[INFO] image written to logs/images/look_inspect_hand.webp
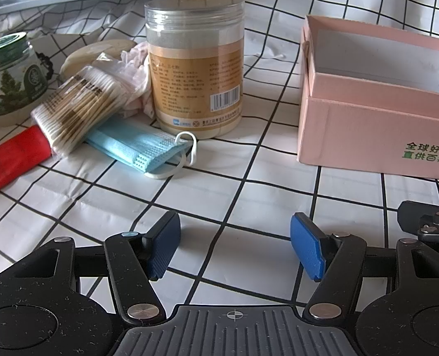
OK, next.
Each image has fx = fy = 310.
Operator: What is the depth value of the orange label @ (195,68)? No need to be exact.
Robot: About 20 centimeters
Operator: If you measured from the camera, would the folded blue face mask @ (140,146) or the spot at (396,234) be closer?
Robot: The spot at (396,234)
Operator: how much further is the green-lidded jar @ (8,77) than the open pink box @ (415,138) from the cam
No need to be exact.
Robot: About 6 centimeters
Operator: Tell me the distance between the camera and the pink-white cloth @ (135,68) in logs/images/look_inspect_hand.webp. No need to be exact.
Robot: About 24 centimeters
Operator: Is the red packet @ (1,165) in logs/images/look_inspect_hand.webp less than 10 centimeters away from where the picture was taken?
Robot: Nope
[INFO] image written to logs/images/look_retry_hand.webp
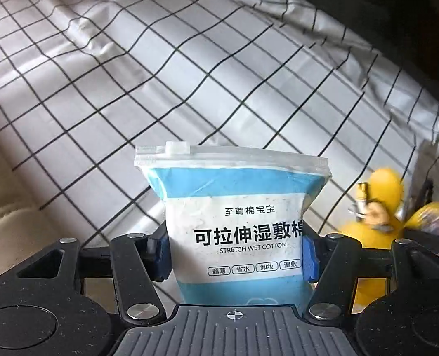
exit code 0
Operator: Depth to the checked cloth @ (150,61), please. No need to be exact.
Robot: About 32 centimeters
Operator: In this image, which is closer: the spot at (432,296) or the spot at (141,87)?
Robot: The spot at (432,296)
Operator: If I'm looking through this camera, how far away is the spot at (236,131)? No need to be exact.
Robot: About 31 centimeters
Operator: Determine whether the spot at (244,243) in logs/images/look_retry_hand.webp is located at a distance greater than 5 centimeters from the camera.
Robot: Yep
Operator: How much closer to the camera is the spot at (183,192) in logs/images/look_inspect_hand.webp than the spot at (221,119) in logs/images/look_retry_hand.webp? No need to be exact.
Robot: 12 centimeters
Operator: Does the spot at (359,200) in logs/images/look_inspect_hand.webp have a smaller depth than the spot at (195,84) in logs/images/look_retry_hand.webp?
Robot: Yep
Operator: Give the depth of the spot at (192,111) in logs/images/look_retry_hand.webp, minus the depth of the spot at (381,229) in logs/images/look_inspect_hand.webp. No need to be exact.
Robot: 15 centimeters
